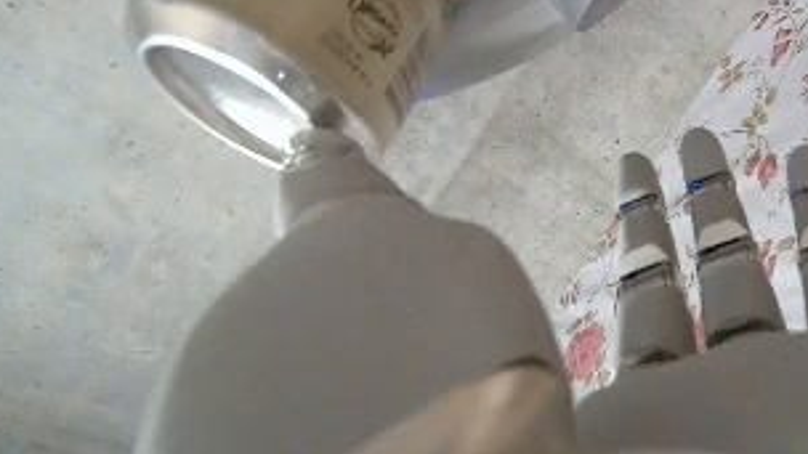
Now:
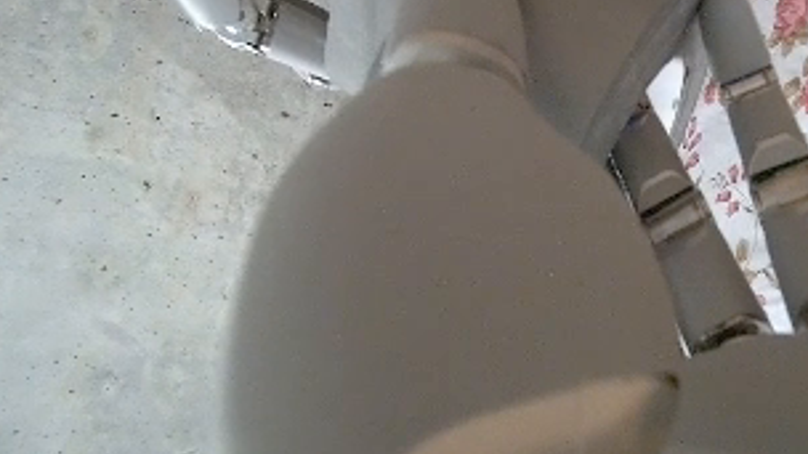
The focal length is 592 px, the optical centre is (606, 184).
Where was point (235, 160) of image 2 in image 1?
hidden
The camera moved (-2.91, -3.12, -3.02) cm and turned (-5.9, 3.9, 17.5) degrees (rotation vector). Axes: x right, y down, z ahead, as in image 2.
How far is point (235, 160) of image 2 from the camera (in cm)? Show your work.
Match in image 1: hidden, so can't triangulate
Depth by eye ≈ 82.0 cm
